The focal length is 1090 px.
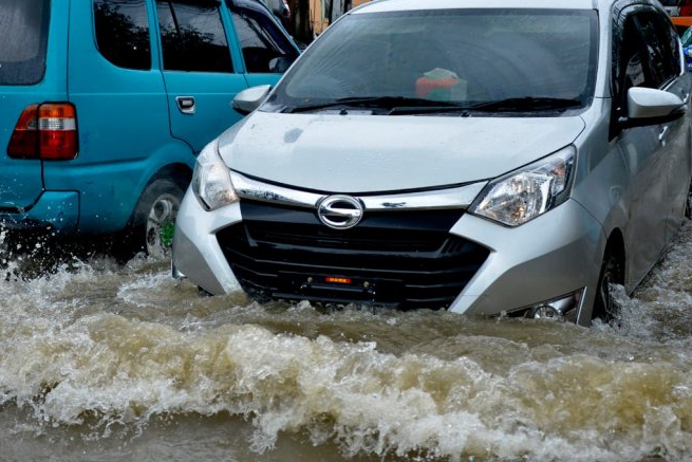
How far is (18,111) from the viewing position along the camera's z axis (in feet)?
17.5

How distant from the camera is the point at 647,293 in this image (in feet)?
18.4

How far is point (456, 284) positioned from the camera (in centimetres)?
413

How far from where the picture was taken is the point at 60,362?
4.32m

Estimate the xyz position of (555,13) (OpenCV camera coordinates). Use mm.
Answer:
(1041, -1084, 5447)

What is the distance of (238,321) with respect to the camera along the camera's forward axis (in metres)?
4.37

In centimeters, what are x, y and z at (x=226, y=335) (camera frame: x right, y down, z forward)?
(-47, 41, 425)

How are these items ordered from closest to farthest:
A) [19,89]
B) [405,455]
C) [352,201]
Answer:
[405,455]
[352,201]
[19,89]

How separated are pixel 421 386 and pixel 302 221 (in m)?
0.85

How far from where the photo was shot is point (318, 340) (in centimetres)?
410

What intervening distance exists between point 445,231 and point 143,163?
2446 mm

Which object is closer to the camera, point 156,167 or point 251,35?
point 156,167

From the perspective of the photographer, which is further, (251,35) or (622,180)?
(251,35)

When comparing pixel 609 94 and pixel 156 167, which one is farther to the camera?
pixel 156 167

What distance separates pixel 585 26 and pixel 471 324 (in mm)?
1910

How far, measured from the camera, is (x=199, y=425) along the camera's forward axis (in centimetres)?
391

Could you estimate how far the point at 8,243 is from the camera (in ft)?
18.0

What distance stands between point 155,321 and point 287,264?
0.69 meters

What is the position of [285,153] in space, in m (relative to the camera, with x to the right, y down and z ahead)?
(-0.25, -0.33, 4.58)

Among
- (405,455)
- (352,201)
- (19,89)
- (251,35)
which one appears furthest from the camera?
(251,35)

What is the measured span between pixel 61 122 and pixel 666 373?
3143 millimetres

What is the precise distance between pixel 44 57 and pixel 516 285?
2.73 m

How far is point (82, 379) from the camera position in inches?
165
